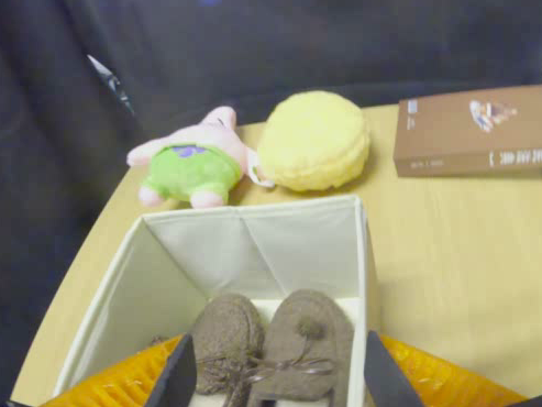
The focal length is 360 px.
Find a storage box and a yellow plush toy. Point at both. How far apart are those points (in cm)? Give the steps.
Storage box: at (262, 250), depth ≈ 31.4 cm
Yellow plush toy: at (316, 140), depth ≈ 46.4 cm
Offset in the image plane ≈ 15.5 cm
Depth offset = 46.4 - 31.4 = 15.0 cm
Distance = sqrt(offset in the image plane^2 + depth offset^2) = sqrt(15.5^2 + 15.0^2) = 21.6 cm
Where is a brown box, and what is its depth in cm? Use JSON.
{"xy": [501, 129], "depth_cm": 43.1}
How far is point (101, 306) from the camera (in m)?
0.249
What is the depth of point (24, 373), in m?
0.415
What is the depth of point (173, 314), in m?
0.328
